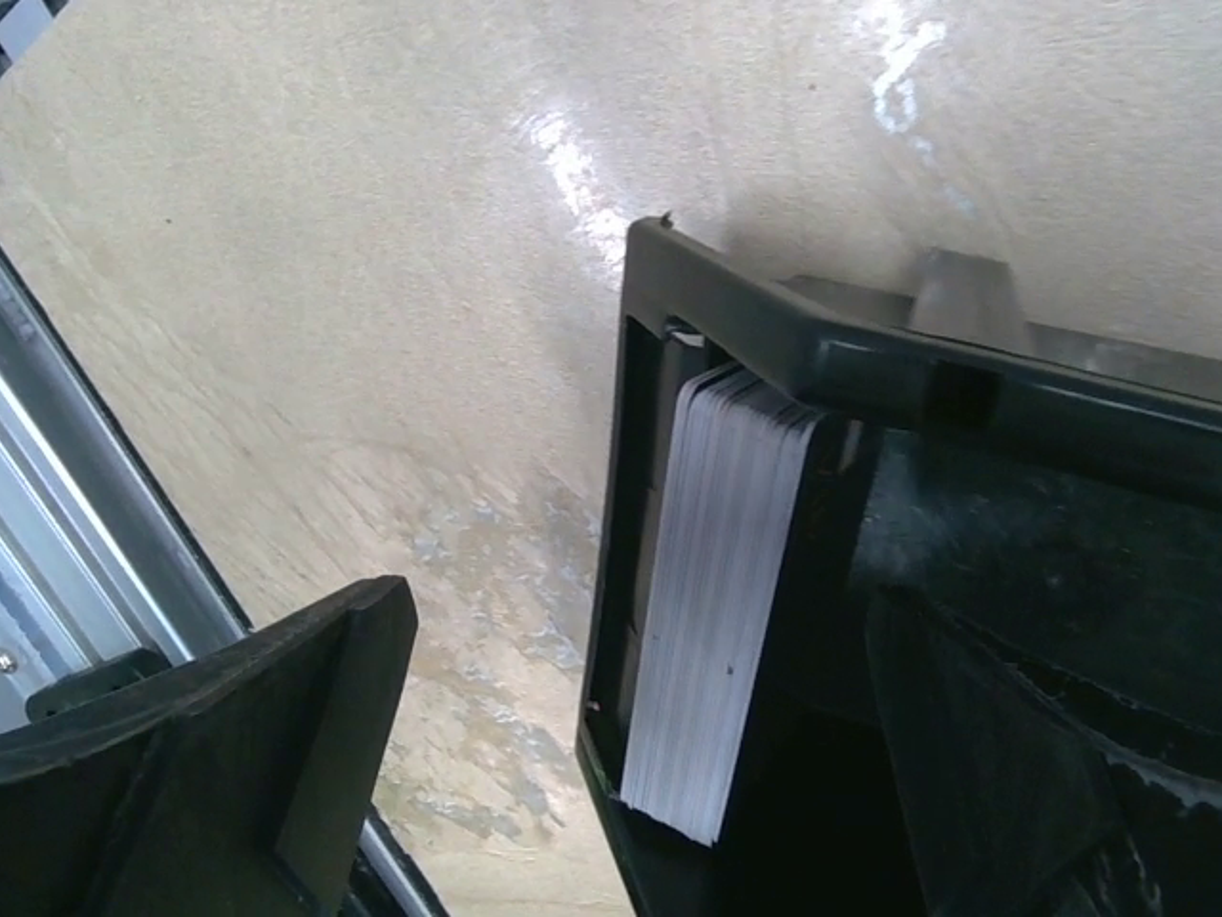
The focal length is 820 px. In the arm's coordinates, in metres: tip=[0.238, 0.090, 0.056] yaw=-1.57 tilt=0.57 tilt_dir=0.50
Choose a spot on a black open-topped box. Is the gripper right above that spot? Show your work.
Black open-topped box: at (1171, 539)
Where the gripper would land: (637, 600)
Offset right in the image ~ 0.095 m
Offset up in the image ~ 0.007 m
Image right, in the arm's axes = (cos(yaw), sin(yaw)) = (cos(-1.57), sin(-1.57)) = (0.001, -1.000)
Image up, in the arm's axes = (-sin(yaw), cos(yaw)) = (1.000, 0.001)
Move = offset right * image right + offset up * image up = 0.095 * (0.001, -1.000) + 0.007 * (1.000, 0.001) = (0.007, -0.095) m
New position = tip + move = (0.238, 0.090) + (0.007, -0.095) = (0.245, -0.005) m
Length of the move = sqrt(0.007**2 + (-0.095)**2) = 0.095 m
Lined up (within 0.02 m)? 0.095 >= 0.02, so no
